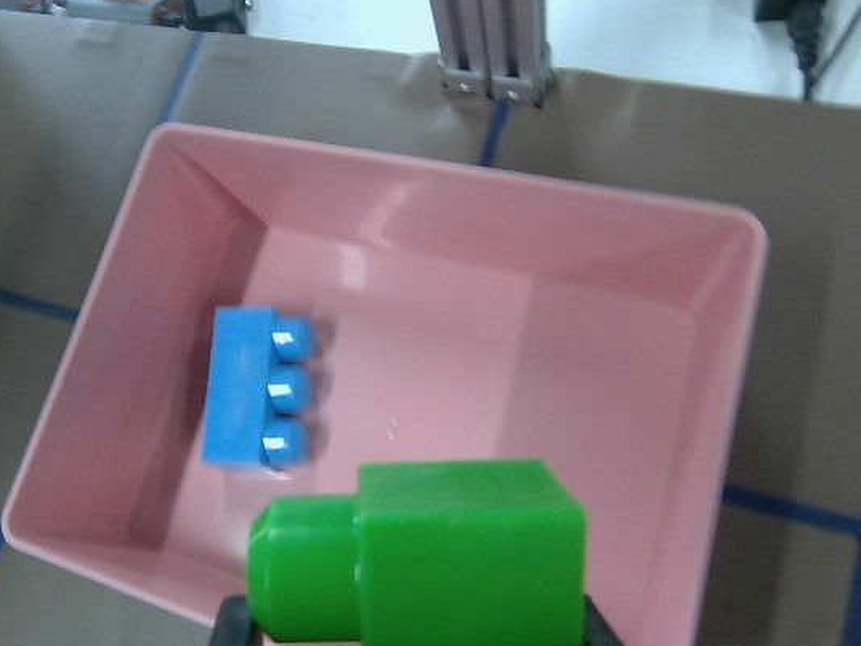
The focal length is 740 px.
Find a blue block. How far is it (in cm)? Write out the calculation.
Pixel: (260, 387)
Edge pixels: (255, 465), (264, 309)
Size in pixels = √((264 − 255)² + (465 − 309)²) = 156 px
Actual size ≈ 9.4 cm
Depth = focal length × actual size / size in pixels = 740 × 9.4 / 156 = 44.6 cm
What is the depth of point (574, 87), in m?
0.475
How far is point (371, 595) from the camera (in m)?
0.127
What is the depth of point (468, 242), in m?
0.431
